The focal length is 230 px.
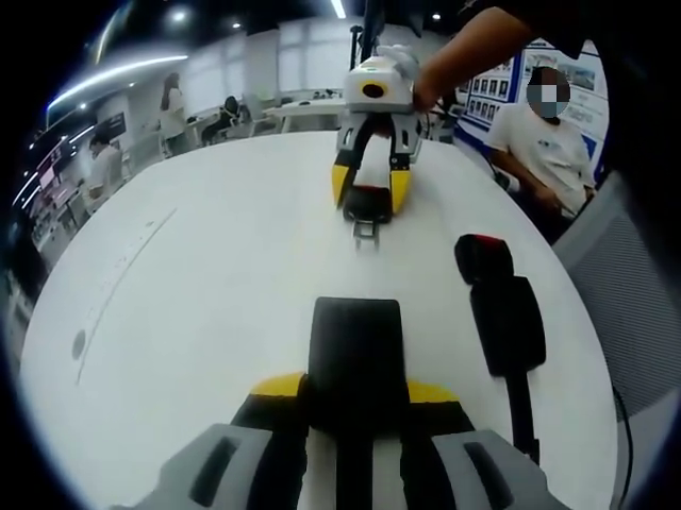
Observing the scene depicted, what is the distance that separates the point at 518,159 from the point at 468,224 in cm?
80.5

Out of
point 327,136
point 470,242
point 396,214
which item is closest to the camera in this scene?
point 470,242

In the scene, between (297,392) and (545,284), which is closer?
(297,392)

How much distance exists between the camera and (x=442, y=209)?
0.901ft

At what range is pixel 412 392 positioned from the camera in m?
0.09

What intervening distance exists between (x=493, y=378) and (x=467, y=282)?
8.9 centimetres

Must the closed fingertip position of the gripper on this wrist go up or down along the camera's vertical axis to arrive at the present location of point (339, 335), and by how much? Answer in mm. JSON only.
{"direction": "up", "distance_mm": 27}

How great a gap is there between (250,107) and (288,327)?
2.96m

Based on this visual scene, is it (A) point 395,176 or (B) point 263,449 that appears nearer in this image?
(B) point 263,449

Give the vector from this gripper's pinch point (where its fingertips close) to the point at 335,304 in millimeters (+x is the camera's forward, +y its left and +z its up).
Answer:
(7, 12, 42)

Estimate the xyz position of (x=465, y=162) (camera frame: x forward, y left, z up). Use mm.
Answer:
(461, -285, 284)

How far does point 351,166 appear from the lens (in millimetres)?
237

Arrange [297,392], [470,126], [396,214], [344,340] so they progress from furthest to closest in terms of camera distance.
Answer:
1. [470,126]
2. [396,214]
3. [344,340]
4. [297,392]

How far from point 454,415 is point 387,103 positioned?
11.46 inches

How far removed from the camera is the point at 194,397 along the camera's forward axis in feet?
0.35

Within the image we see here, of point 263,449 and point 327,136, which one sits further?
point 327,136

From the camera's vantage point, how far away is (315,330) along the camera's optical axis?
115 mm

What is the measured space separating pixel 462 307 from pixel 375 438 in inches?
4.79

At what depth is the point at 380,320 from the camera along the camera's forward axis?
0.12 meters

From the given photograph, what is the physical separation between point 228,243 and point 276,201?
0.307 ft

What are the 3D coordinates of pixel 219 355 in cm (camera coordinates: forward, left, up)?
(13.2, 9.4, -5.7)

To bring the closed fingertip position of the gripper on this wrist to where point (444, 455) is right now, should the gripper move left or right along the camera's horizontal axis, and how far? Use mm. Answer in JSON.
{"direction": "right", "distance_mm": 25}

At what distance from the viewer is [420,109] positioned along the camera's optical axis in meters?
0.22

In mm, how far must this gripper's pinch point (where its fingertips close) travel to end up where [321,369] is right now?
26

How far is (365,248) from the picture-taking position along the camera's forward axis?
0.21 meters

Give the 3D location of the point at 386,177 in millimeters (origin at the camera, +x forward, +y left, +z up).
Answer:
(335, -56, 156)

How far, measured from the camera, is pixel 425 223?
248mm
